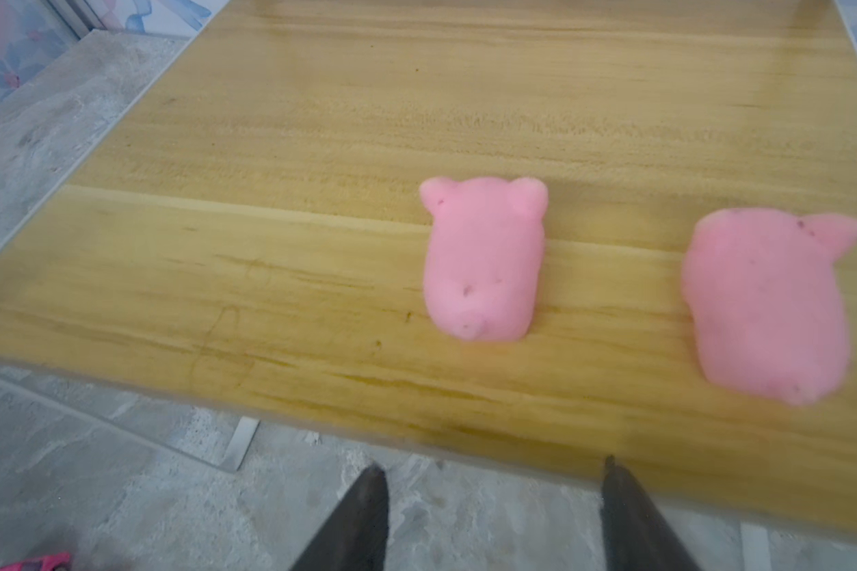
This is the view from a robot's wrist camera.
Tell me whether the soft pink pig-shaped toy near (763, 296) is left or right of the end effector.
Right.
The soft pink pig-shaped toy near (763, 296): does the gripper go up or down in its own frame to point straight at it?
Up.
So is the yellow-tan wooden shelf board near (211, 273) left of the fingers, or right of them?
Left.
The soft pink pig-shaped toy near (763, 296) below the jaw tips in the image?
No.
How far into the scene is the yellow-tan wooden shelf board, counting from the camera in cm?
14.4 cm.
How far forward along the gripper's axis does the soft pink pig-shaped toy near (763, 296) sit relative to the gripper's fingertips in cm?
1.8 cm.
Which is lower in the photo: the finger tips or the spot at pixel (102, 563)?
The spot at pixel (102, 563).
